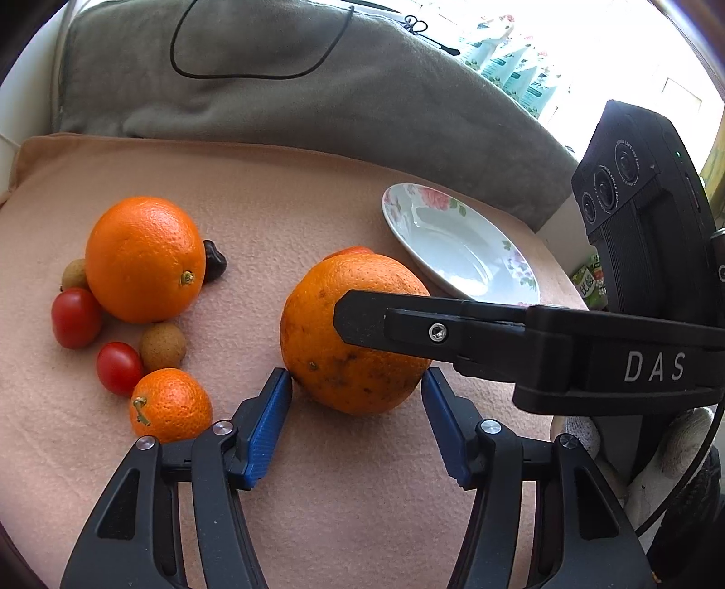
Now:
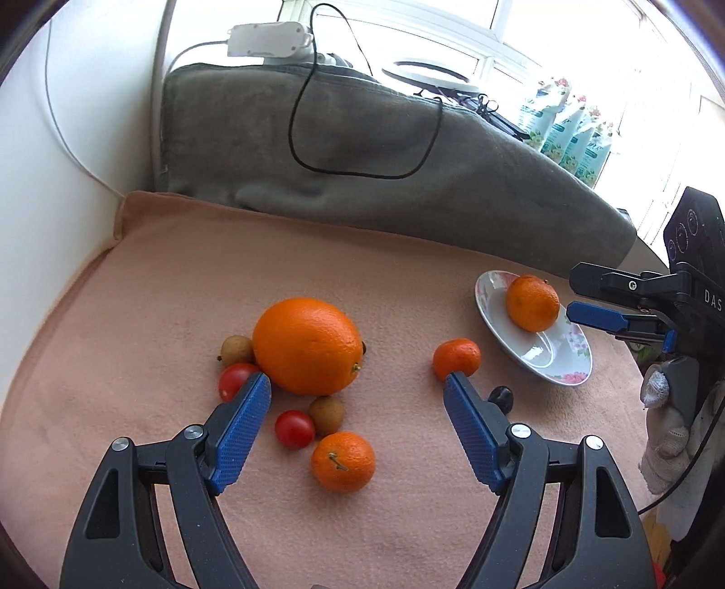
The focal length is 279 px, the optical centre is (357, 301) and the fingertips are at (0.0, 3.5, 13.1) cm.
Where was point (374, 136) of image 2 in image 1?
[268, 39]
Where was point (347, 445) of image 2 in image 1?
[159, 386]
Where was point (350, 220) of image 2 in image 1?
[238, 133]
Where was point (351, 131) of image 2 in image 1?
[242, 37]
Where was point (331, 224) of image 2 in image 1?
[220, 142]
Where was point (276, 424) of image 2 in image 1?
[97, 361]
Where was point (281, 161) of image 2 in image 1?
[167, 81]
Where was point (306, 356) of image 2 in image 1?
[118, 262]
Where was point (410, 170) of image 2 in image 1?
[307, 68]
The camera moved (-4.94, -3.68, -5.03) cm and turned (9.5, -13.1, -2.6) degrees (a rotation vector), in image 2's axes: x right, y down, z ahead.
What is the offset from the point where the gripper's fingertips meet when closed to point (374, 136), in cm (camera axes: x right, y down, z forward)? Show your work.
Same point in image 1: (268, 39)
Lens distortion: too large to triangulate
Depth by eye ≈ 26.8 cm
Right of the camera ≈ 1.9 cm
Down from the camera ≈ -18.2 cm
Offset = (right, down, depth) - fingertips = (1.9, -18.2, 26.8) - (0.0, 3.5, 13.1) = (1.9, -21.7, 13.7) cm
If I closed now, would that point be between the fingertips? no
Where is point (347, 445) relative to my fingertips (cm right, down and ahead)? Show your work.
Same point in image 1: (159, 386)
Lens distortion: too large to triangulate
Depth by eye ≈ 14.0 cm
Right of the camera ≈ -0.6 cm
Down from the camera ≈ 8.0 cm
Offset = (right, down, depth) - fingertips = (-0.6, 8.0, 14.0) - (0.0, 3.5, 13.1) = (-0.6, 4.5, 0.9) cm
If I closed now, would that point be between the fingertips? no
